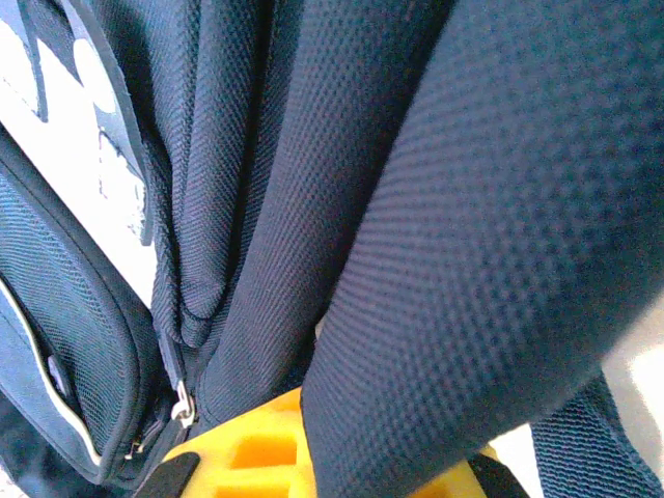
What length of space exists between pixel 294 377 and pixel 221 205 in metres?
0.043

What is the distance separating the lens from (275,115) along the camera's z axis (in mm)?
82

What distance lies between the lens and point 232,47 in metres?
0.073

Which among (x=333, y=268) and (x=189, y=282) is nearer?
(x=333, y=268)

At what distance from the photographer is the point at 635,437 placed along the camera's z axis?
0.285 ft

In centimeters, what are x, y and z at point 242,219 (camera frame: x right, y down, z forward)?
(-2.1, -0.8, 9.6)

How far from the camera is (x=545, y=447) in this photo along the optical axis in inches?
3.61

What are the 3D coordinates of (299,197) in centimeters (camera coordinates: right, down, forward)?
(-0.5, -0.9, 6.7)

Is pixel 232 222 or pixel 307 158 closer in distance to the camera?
pixel 307 158

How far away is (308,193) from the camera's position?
6.6cm

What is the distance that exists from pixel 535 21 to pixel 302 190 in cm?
3.8

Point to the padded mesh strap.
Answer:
(466, 259)

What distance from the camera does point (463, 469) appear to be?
5.8 cm

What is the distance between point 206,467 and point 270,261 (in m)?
0.036

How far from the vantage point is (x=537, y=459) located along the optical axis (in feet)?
0.308

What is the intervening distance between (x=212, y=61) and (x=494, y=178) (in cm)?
5.8

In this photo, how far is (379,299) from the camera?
0.055 meters

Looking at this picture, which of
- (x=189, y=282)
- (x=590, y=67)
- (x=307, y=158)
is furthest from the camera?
(x=189, y=282)
